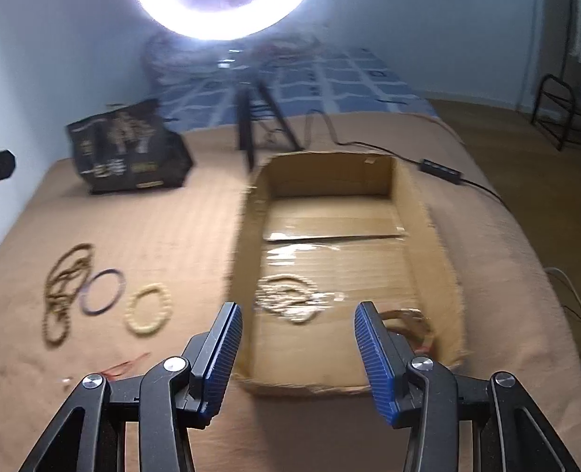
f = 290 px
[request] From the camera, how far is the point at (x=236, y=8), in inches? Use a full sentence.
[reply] The z-distance from the camera to the point at (x=236, y=8) is 11.0 in.
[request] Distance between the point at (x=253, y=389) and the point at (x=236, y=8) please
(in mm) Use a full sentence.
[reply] The point at (x=236, y=8) lies at a distance from the point at (x=253, y=389) of about 410 mm.
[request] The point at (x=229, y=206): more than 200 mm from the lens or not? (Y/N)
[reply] Y
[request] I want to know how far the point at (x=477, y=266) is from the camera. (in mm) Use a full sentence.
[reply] The camera is separated from the point at (x=477, y=266) by 273 mm.
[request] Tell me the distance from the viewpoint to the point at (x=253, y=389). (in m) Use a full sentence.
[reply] The distance between the lens and the point at (x=253, y=389) is 0.184 m.
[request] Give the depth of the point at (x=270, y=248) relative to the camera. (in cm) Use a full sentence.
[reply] The point at (x=270, y=248) lies at roughly 31.6 cm from the camera.
